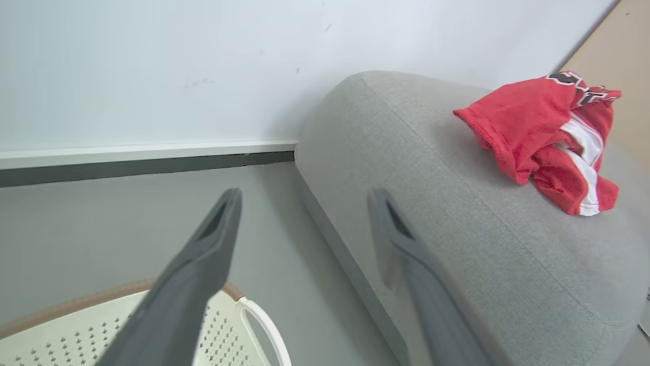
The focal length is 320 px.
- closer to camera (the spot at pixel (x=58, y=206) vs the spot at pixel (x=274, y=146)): the spot at pixel (x=58, y=206)
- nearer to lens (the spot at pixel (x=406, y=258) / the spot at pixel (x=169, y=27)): the spot at pixel (x=406, y=258)
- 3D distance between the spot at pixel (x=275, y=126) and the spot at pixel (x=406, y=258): 645 mm
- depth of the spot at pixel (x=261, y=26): 503 mm
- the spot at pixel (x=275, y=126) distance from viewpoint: 703 mm
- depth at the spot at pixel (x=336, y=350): 530 mm
